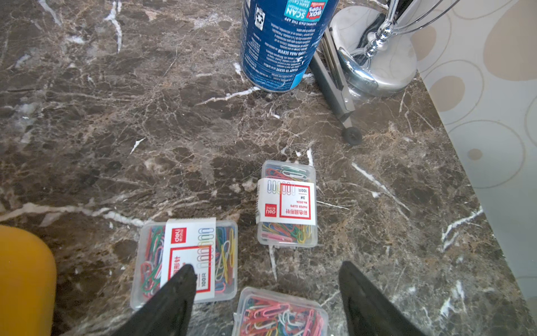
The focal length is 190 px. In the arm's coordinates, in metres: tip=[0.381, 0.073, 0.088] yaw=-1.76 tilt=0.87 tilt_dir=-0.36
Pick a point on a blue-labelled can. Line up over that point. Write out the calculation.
Blue-labelled can: at (284, 26)
Where the gripper would land: (250, 263)
Error right in the picture ≈ 0.010 m
Error up in the picture ≈ 0.172 m
Picture right, in the arm's axes = (cos(yaw), sin(yaw)) = (cos(-1.76), sin(-1.76)) = (-0.188, -0.982)
Picture up, in the arm's axes = (-sin(yaw), cos(yaw)) = (0.982, -0.188)
Move = error right × picture right + error up × picture up = 0.010 × (-0.188, -0.982) + 0.172 × (0.982, -0.188) = (0.167, -0.042) m
Target = tip + move = (0.381, 0.073) + (0.167, -0.042) = (0.548, 0.031) m
Length of the move = √(0.167² + (-0.042)²) = 0.172 m
Lined up to begin with (within 0.02 m)? 0.172 ≥ 0.02, so no
